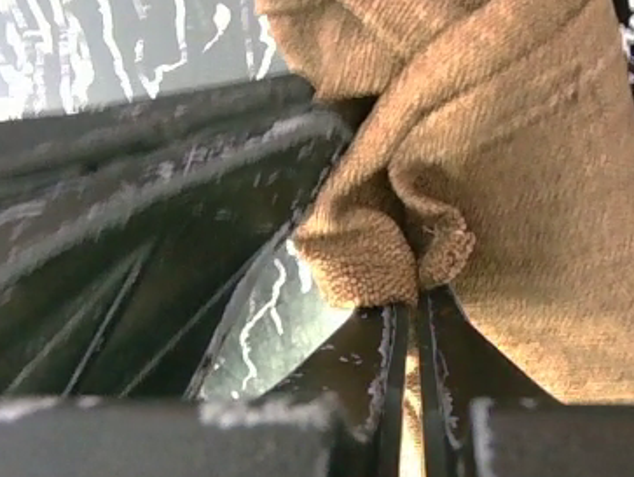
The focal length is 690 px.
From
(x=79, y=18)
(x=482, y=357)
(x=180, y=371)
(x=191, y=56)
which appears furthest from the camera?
(x=79, y=18)

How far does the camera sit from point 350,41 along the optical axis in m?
0.113

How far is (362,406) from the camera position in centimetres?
7.8

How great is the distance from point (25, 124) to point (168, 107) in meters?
0.019

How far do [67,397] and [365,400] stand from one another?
0.042 metres

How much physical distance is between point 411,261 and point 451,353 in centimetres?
2.7

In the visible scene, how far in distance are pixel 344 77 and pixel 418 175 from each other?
0.067 ft

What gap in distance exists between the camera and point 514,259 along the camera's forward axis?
119 mm

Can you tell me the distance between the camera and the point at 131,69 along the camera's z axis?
0.251 meters

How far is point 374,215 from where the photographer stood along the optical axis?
0.114 m

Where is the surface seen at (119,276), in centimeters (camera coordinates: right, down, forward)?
(-2.5, 0.5, 9.2)

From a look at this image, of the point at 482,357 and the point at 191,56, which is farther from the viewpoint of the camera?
the point at 191,56

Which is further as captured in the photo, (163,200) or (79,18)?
(79,18)

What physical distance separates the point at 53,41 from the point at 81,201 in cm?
22.2

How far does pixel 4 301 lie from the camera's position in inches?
3.18

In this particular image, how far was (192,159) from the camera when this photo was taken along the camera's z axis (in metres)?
0.098

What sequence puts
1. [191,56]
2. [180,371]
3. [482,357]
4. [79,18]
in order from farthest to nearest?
[79,18] → [191,56] → [180,371] → [482,357]

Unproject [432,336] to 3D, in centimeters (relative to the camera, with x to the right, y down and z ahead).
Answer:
(1.7, 1.4, 10.0)

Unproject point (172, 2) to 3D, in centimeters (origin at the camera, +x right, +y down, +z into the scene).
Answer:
(-4.4, -7.3, 21.5)

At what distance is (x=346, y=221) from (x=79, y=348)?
43 millimetres

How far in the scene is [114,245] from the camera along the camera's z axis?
88 millimetres

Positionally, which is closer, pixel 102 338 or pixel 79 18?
pixel 102 338

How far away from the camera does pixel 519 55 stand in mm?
102
